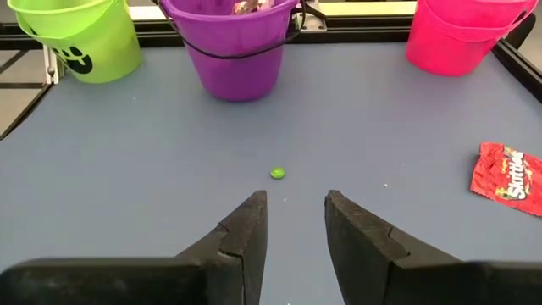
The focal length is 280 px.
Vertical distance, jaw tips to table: 15.5 centimetres.
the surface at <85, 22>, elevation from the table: 9.7 centimetres.
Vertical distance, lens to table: 25.1 centimetres.
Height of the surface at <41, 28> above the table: 9.5 centimetres.
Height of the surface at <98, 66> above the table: 3.1 centimetres.
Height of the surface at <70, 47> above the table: 6.7 centimetres.
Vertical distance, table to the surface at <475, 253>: 0.0 centimetres.
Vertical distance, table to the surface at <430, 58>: 2.4 centimetres.
